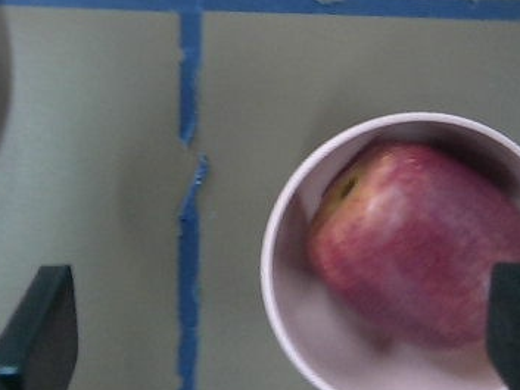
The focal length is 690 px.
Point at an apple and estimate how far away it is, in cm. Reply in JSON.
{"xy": [413, 228], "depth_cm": 25.9}
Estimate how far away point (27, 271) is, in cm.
31.0
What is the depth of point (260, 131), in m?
0.31
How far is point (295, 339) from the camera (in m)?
0.26
